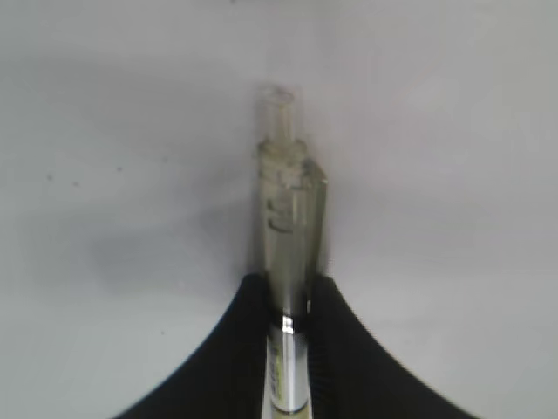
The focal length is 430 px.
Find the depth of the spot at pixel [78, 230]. Approximately 0.108 metres
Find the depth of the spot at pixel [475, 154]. Approximately 0.101 metres
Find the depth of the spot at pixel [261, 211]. Approximately 0.101 metres
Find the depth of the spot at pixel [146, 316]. Approximately 0.126 metres
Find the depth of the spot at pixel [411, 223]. Approximately 0.111 metres
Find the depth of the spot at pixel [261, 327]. Approximately 0.093 metres
